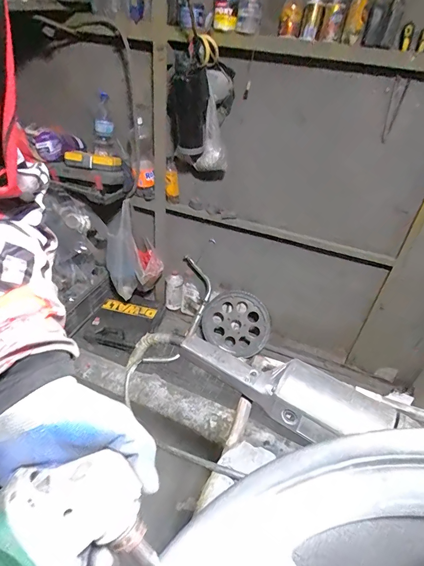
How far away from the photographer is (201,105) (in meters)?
1.088

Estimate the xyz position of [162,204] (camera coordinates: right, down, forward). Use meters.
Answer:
(-0.198, -0.316, 1.373)

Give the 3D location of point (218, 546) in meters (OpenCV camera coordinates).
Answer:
(0.006, 0.244, 0.315)

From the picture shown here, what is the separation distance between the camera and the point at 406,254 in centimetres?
120.4

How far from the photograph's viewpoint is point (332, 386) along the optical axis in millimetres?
497

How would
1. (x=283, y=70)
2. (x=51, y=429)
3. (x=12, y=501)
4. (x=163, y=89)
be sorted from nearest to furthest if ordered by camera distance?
(x=12, y=501) → (x=51, y=429) → (x=283, y=70) → (x=163, y=89)

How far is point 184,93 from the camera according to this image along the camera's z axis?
3.517ft

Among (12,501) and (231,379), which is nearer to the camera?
(12,501)

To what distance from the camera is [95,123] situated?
4.216 ft

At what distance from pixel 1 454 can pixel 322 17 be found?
1.155 meters

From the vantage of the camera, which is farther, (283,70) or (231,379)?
(283,70)

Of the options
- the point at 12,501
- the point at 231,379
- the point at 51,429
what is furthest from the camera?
the point at 231,379

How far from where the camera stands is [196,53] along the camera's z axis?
3.314 feet

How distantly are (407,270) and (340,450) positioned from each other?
111.5 centimetres

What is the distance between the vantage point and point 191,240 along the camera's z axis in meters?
1.427

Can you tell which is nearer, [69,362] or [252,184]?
[69,362]

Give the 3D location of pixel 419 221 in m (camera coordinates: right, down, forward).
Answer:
(0.710, -0.210, 1.165)

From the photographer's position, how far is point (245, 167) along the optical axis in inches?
65.47

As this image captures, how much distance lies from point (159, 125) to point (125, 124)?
0.489 feet

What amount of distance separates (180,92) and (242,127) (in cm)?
27.6

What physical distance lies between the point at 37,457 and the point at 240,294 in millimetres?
1198

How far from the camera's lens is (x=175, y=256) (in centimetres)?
147.4

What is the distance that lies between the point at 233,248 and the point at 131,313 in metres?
0.548
